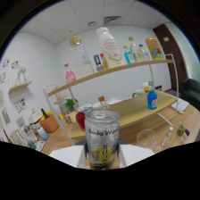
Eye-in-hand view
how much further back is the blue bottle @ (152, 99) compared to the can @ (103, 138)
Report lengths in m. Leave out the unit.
0.135
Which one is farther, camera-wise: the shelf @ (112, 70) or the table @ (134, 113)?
table
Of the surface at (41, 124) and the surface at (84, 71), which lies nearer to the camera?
surface at (84, 71)
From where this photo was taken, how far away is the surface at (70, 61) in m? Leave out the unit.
1.815
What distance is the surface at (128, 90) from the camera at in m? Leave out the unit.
2.059
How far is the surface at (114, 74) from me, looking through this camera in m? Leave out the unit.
1.935
